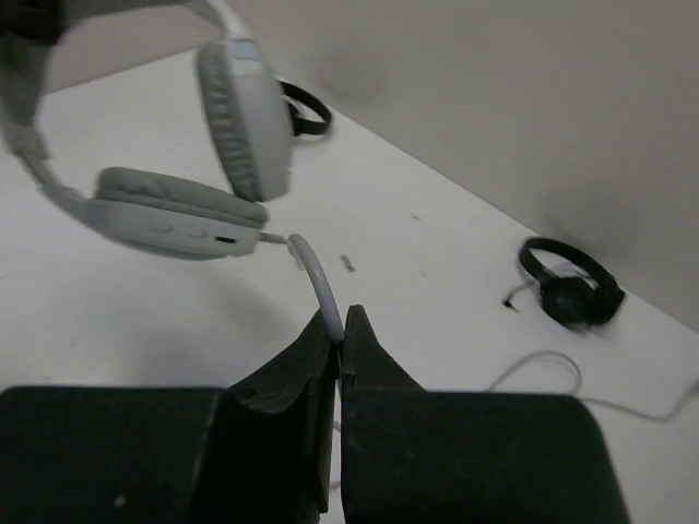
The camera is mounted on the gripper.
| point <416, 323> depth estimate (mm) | 581 |
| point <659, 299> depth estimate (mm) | 722 |
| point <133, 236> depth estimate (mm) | 291 |
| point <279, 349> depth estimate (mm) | 504 |
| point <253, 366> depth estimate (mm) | 484 |
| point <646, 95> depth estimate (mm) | 566 |
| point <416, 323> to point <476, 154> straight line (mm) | 345 |
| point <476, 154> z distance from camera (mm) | 751 |
